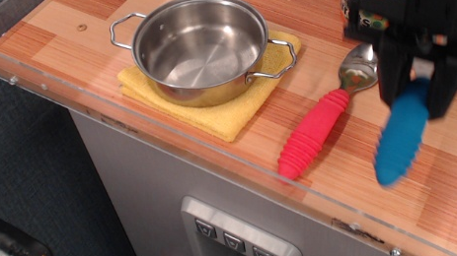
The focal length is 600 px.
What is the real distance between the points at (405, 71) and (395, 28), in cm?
4.2
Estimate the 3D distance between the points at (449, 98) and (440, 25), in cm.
4.9
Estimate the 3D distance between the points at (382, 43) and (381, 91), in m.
0.037
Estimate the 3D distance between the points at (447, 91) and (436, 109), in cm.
1.8
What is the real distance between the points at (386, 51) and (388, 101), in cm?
3.9
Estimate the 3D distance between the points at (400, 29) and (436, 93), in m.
0.043
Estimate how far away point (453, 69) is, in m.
0.333
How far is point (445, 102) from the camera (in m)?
0.350
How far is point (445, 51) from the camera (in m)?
0.342
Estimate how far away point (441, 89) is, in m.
0.344
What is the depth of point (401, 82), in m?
0.375
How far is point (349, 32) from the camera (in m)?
0.362
